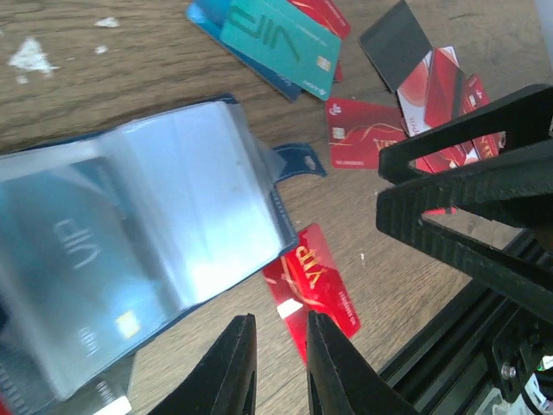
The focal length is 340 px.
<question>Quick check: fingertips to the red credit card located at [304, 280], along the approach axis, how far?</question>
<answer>11.3 cm.</answer>
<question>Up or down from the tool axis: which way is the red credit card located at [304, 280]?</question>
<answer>For pointing at the red credit card located at [304, 280], the required vertical shift in the tool frame is down.</answer>
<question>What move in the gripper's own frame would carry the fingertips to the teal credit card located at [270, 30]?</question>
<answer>The move is 0.7 cm to the left, 8.6 cm up and 18.2 cm forward.</answer>
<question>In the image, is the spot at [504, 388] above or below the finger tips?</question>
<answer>In the image, the spot at [504, 388] is below the finger tips.</answer>
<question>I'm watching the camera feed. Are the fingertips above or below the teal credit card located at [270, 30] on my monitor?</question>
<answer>In the picture, the fingertips are below the teal credit card located at [270, 30].</answer>
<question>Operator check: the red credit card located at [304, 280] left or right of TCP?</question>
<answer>Right.</answer>
